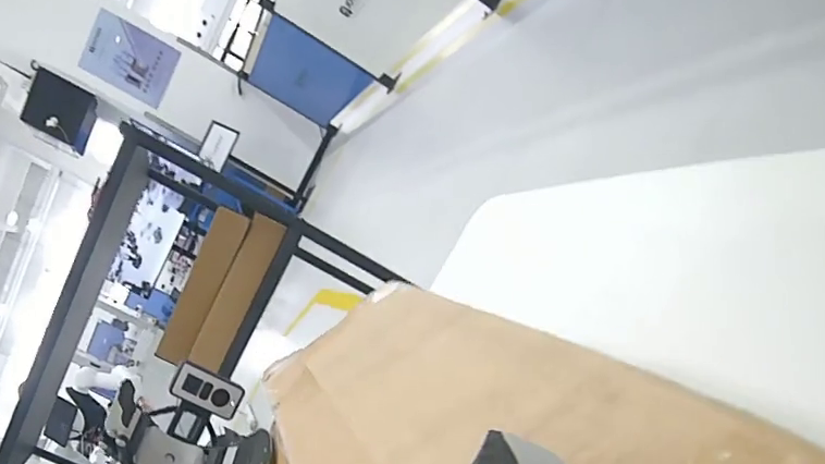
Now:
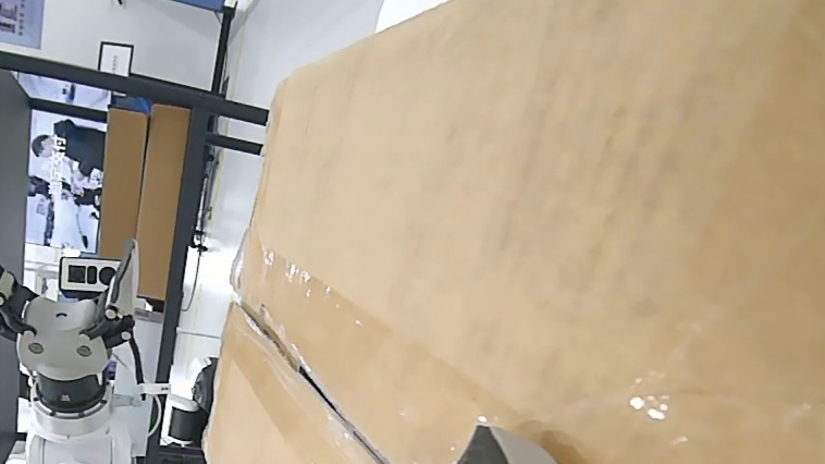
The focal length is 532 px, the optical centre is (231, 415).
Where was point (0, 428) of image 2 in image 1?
[24, 441]
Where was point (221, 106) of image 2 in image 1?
[310, 231]
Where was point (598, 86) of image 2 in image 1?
[610, 451]
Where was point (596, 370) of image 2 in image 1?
out of view
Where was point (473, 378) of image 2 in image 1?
out of view
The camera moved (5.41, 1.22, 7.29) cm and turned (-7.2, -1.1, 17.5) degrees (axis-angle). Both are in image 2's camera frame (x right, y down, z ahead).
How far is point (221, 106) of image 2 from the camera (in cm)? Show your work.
In image 1: (310, 231)
Lens distortion: too large to triangulate
Depth by eye ≈ 83.3 cm
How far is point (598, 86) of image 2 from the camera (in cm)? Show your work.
In image 1: (610, 451)
Lens distortion: too large to triangulate
Depth by eye ≈ 8.9 cm
